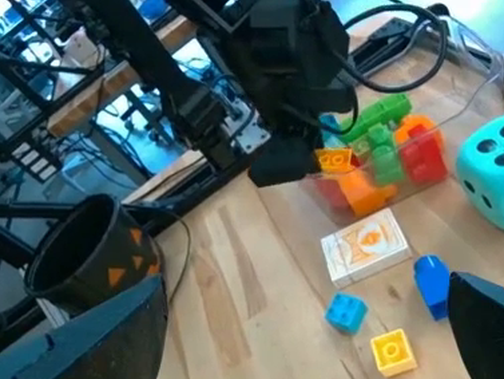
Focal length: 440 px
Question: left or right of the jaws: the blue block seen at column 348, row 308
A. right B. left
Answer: A. right

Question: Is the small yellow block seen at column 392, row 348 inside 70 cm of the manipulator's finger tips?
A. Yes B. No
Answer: A. Yes

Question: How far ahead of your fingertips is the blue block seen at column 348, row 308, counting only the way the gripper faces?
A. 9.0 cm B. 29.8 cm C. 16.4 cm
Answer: B. 29.8 cm

